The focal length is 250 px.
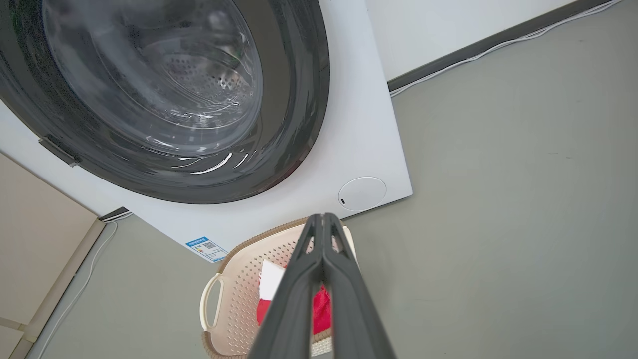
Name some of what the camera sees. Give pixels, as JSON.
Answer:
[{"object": "basket", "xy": [235, 279]}]

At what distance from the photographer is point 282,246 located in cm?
53.6

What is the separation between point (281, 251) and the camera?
53.4 centimetres
